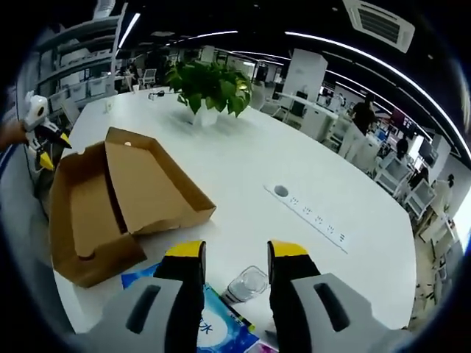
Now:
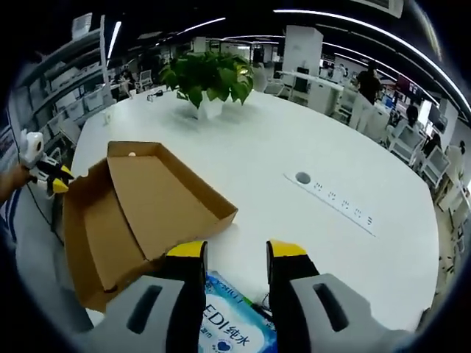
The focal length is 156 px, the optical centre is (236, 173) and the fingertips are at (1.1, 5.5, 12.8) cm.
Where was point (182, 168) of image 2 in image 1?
[172, 165]
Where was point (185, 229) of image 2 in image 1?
[165, 213]
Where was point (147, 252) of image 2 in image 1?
[130, 226]
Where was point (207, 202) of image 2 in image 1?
[189, 197]
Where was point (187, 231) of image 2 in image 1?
[167, 216]
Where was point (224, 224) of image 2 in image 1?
[201, 218]
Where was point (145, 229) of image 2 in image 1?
[131, 207]
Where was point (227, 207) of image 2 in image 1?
[208, 202]
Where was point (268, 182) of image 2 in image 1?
[248, 189]
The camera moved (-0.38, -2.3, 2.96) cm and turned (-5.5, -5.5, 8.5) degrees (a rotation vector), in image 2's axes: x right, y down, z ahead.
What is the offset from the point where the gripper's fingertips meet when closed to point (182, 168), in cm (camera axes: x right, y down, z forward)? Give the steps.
Match in image 1: (172, 165)
Lens distortion: small
Without the rotation = (172, 165) rotated by (5.5, 5.5, -8.5) degrees = (187, 159)
Parallax in y = 159 − 168 = -9 px, too small to triangulate
Estimated depth ≈ 32.4 cm
Right of the camera ≈ -11.6 cm
Down from the camera ≈ -1.1 cm
From the fingertips = (right, down, depth) − fingertips = (-11.6, -1.1, 32.4) − (1.1, 5.5, 12.8) = (-12.7, -6.6, 19.6) cm
Between the fingers? no
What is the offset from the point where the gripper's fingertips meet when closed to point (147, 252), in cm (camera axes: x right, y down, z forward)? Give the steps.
Match in image 1: (130, 226)
Lens distortion: too large to triangulate
Estimated depth ≈ 14.5 cm
Right of the camera ≈ -10.5 cm
Down from the camera ≈ 9.4 cm
From the fingertips = (right, down, depth) − fingertips = (-10.5, 9.4, 14.5) − (1.1, 5.5, 12.8) = (-11.6, 3.9, 1.7) cm
Between the fingers? no
